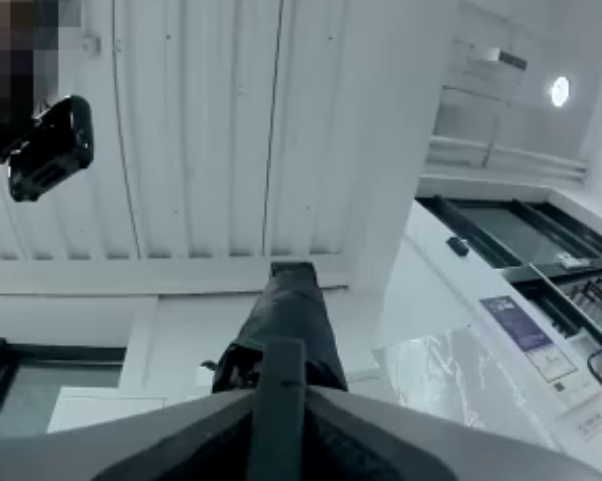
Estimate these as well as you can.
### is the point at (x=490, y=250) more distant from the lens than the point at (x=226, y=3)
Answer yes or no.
yes

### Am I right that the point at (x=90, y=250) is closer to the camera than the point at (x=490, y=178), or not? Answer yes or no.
yes

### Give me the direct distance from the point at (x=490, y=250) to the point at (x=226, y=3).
That's roughly 316 cm.

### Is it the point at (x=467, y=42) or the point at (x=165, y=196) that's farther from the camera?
Probably the point at (x=467, y=42).

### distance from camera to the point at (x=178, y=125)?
Estimated at 133 cm.

